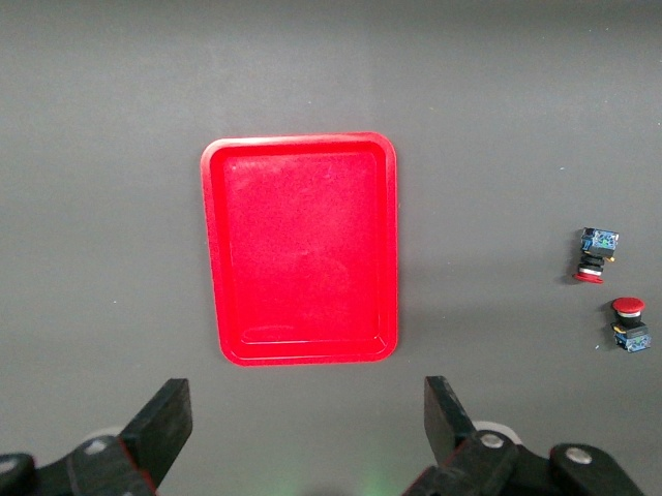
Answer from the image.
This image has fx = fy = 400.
In this image, the red tray at <302, 207> sits on the gripper's left.
For the arm to point straight at the red tray at <302, 207>, its up/down shift in the gripper's own frame is 9.1 centimetres up.
